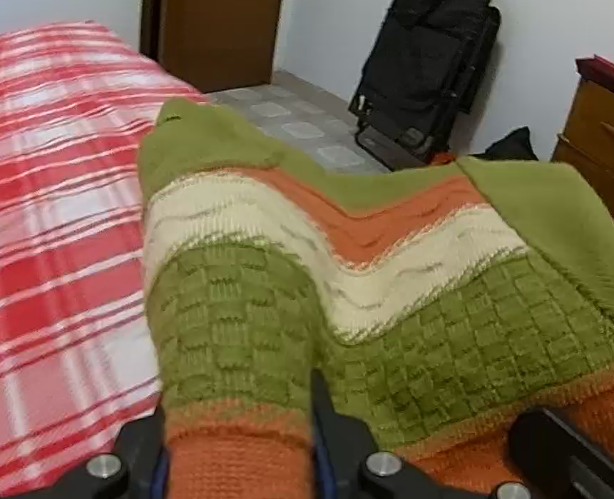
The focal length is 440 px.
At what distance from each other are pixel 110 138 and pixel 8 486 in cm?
37.3

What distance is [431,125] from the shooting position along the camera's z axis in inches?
65.92

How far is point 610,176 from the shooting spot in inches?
33.93

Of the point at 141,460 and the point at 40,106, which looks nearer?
the point at 141,460

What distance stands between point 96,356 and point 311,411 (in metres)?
0.172

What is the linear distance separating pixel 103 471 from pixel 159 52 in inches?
90.94

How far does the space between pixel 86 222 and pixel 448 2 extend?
1734 mm

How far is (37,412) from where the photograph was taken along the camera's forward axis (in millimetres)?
184

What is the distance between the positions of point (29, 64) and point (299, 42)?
2.058 meters

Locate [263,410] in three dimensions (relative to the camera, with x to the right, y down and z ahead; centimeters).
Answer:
(-0.9, 3.4, 8.7)

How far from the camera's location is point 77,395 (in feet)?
0.651

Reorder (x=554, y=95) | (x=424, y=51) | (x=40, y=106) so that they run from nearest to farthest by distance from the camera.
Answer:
1. (x=40, y=106)
2. (x=554, y=95)
3. (x=424, y=51)

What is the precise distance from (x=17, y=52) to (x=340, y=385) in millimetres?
975

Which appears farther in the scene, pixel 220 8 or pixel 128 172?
pixel 220 8

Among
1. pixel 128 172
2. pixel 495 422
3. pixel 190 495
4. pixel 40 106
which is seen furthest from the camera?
pixel 40 106

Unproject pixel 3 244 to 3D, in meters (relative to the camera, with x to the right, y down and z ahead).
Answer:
(-0.226, -0.006, 0.270)

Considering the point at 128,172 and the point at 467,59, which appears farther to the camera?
the point at 467,59

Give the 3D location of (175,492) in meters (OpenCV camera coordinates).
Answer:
(-0.024, 0.047, 0.072)

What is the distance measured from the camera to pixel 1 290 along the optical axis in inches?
9.34

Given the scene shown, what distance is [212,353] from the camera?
0.312ft

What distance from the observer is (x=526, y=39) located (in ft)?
4.545

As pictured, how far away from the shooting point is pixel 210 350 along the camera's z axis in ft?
0.314

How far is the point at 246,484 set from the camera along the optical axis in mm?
73
